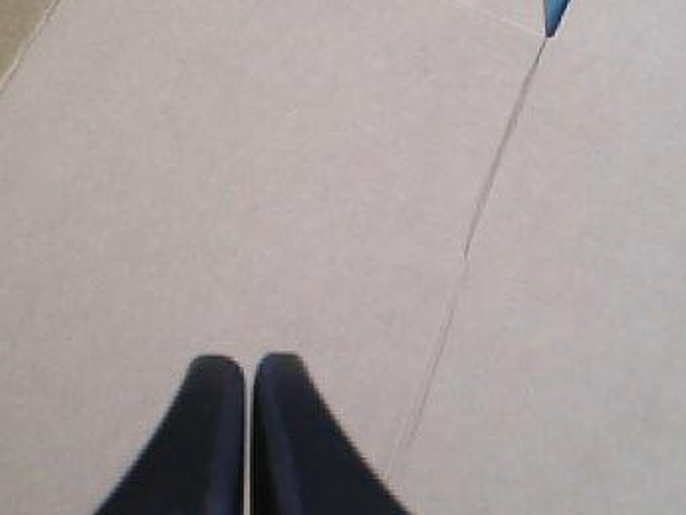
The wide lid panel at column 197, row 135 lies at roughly 14.6 in from the camera.
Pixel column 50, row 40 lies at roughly 14.6 in from the camera.
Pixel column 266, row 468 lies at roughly 3.8 in from the camera.
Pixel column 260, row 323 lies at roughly 13.8 in from the camera.
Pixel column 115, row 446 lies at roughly 12.9 in from the camera.
